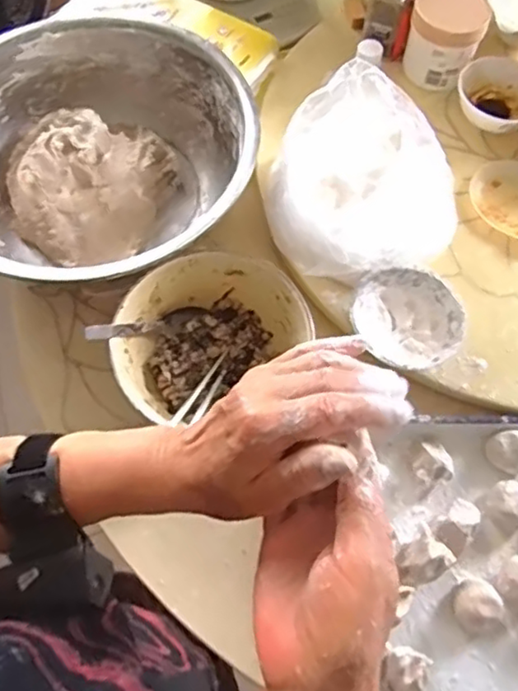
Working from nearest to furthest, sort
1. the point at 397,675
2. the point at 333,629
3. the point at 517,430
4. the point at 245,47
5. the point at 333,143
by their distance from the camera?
the point at 333,629 < the point at 397,675 < the point at 517,430 < the point at 333,143 < the point at 245,47

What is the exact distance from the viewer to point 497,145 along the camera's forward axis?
795 mm

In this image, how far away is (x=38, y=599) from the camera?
0.379m

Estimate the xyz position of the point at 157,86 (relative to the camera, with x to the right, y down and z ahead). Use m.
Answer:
(-0.139, -0.354, 0.834)

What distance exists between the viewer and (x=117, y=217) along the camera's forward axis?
0.771 metres

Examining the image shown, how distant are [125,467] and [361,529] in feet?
0.463

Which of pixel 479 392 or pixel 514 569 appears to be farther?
pixel 479 392

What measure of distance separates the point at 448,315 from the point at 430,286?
0.040 m

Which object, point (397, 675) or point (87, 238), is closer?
point (397, 675)

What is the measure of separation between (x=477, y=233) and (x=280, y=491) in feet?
1.713

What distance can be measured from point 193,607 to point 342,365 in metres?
0.378

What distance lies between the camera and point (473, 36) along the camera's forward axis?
2.461 ft

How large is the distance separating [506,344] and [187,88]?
20.17 inches

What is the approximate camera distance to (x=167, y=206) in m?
0.818

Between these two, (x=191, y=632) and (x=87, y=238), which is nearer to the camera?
(x=191, y=632)

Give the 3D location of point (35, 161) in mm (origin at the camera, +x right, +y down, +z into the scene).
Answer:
(-268, -221, 746)

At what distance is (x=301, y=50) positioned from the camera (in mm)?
868

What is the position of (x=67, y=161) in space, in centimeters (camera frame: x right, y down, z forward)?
(-23.0, -22.2, 74.8)

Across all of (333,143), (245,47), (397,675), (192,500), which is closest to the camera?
(192,500)

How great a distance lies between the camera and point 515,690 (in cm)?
59.7

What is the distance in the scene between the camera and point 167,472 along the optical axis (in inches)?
14.48

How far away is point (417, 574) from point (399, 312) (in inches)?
10.36

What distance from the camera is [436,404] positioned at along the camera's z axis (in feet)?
2.266
